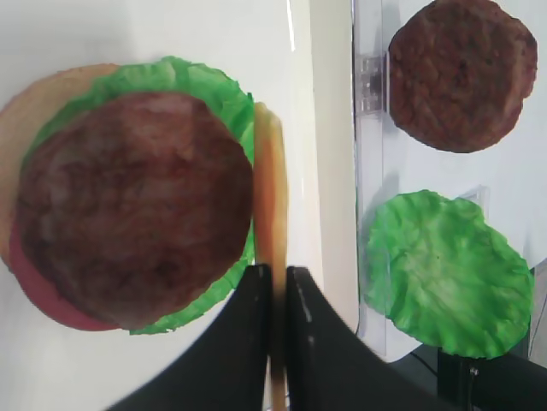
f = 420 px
Query: Cropping slivers off the image's upper edge, which object is lost sooner, the patty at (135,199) or the lettuce leaf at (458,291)?
[a] the patty
[b] the lettuce leaf
Result: [a] the patty
Query: Using a camera frame where z increases straight out from the lens, is the z value of the patty larger than that of the lettuce leaf?
[a] no
[b] yes
Result: [a] no
Query: After the lettuce leaf and the patty trade places, the patty ends up on which side of where it started in the image, left or right?
[a] left
[b] right
Result: [b] right
Query: A gripper starting at the camera moves straight at a fixed speed. Which of the lettuce leaf or the patty takes less time to reach?
[a] the patty
[b] the lettuce leaf
Result: [a] the patty
Query: Suppose the photo is turned upside down. Does the lettuce leaf end up nearer the bottom than the patty?
[a] yes
[b] no
Result: [b] no
Query: Would a block dropped immediately to the image-left of the patty crowd the space between the patty and the lettuce leaf?
[a] no
[b] yes
Result: [a] no
